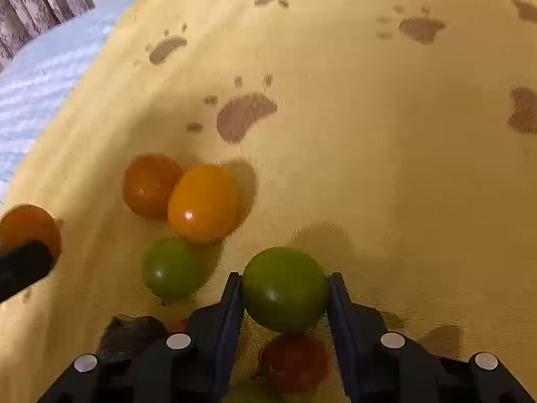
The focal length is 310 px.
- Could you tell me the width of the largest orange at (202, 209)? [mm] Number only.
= 33
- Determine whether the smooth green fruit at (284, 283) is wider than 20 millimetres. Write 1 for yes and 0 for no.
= 1
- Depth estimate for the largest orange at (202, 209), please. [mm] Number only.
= 142
